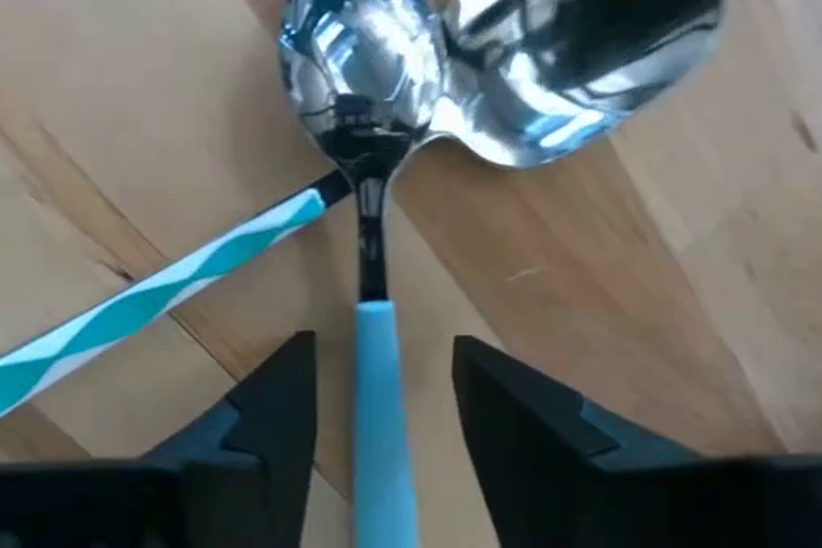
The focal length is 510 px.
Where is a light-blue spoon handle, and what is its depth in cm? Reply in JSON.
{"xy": [378, 374], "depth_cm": 9.5}
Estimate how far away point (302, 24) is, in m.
0.079
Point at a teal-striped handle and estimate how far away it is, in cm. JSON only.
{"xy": [108, 337], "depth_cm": 9.7}
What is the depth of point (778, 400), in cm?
12.6
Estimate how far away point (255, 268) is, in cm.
10.6
